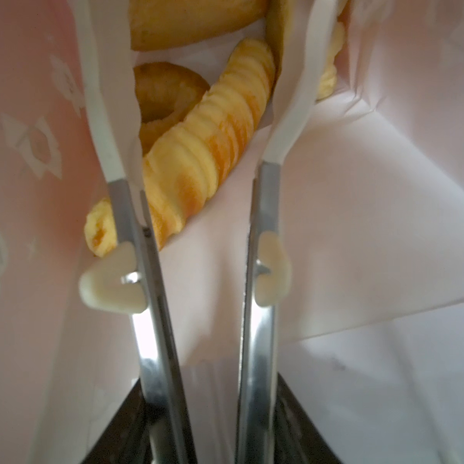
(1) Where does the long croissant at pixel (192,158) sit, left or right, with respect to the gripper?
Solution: left
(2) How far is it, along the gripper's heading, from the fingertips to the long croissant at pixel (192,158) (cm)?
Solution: 11.9 centimetres
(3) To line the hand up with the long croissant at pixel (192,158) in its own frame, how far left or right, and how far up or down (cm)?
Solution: left by 1.0 centimetres; up by 5.1 centimetres
